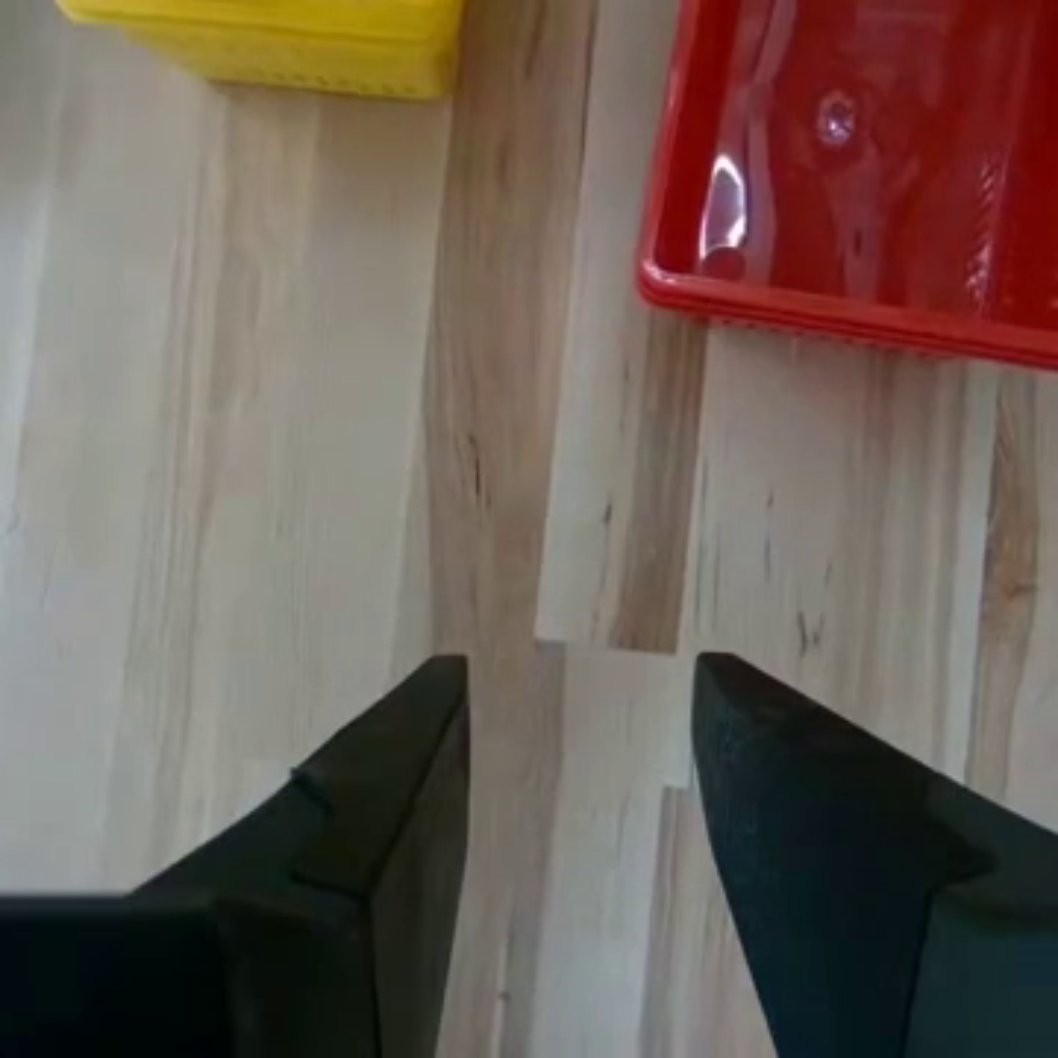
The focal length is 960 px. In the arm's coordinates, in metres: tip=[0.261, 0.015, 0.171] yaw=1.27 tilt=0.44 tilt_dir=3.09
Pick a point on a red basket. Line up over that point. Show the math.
Red basket: at (915, 142)
Where the gripper would land: (613, 647)
Error right in the image ≈ 0.094 m
Error up in the image ≈ 0.156 m
Image right, in the arm's axes = (cos(yaw), sin(yaw)) = (cos(1.27), sin(1.27)) = (0.296, 0.955)
Image up, in the arm's axes = (-sin(yaw), cos(yaw)) = (-0.955, 0.296)
Move = error right * image right + error up * image up = 0.094 * (0.296, 0.955) + 0.156 * (-0.955, 0.296) = (-0.121, 0.136) m
Target = tip + move = (0.261, 0.015) + (-0.121, 0.136) = (0.140, 0.151) m
Distance to move = sqrt((-0.121)^2 + 0.136^2) = 0.182 m
Already lined up (within 0.02 m)? 0.182 >= 0.02, so no
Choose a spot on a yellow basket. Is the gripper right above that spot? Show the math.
Yellow basket: at (333, 45)
Where the gripper would land: (613, 647)
Error right in the image ≈ -0.074 m
Error up in the image ≈ 0.163 m
Image right, in the arm's axes = (cos(yaw), sin(yaw)) = (cos(1.27), sin(1.27)) = (0.296, 0.955)
Image up, in the arm's axes = (-sin(yaw), cos(yaw)) = (-0.955, 0.296)
Move = error right * image right + error up * image up = -0.074 * (0.296, 0.955) + 0.163 * (-0.955, 0.296) = (-0.178, -0.022) m
Target = tip + move = (0.261, 0.015) + (-0.178, -0.022) = (0.083, -0.007) m
Distance to move = sqrt((-0.178)^2 + (-0.022)^2) = 0.179 m
Lined up (within 0.02 m)? 0.179 >= 0.02, so no
